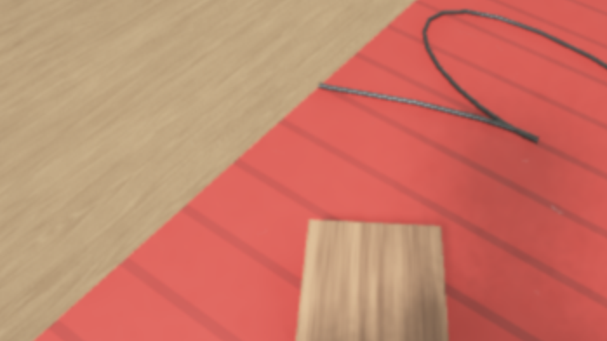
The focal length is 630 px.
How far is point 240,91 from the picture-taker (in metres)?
1.461

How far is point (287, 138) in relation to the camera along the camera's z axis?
1.123 feet

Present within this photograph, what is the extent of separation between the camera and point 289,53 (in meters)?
1.545

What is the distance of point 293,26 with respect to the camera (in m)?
1.610

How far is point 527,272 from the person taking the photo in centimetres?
28.6

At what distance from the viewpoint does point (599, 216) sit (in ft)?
0.999

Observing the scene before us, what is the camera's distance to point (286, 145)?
33.9 cm
